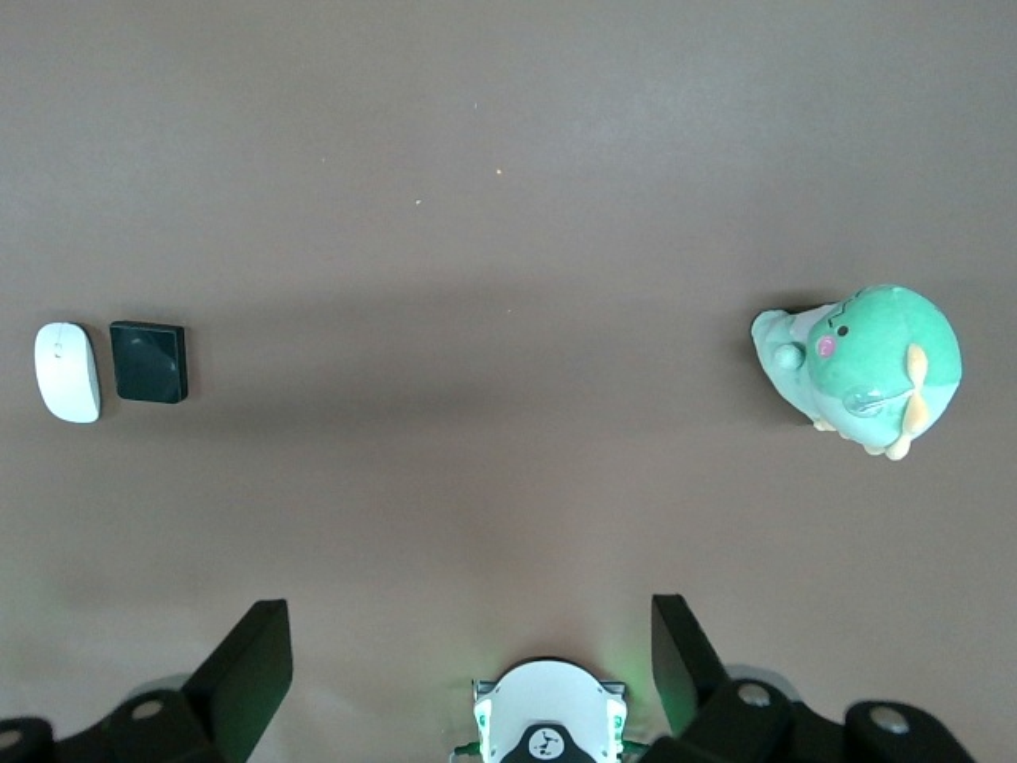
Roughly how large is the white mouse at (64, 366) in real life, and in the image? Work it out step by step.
Actual size ≈ 11.3 cm
Opposite edges: (58, 324), (74, 422)
Size in pixels = √((74 − 58)² + (422 − 324)²) = 99 px
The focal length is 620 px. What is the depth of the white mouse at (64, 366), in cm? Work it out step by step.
Depth = focal length × actual size / size in pixels = 620 × 11.3 / 99 = 70.8 cm
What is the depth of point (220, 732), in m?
0.115
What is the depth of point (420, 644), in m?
0.752
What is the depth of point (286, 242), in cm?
61.5
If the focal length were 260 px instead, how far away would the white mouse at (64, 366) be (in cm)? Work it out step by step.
Depth = focal length × actual size / size in pixels = 260 × 11.3 / 99 = 29.7 cm
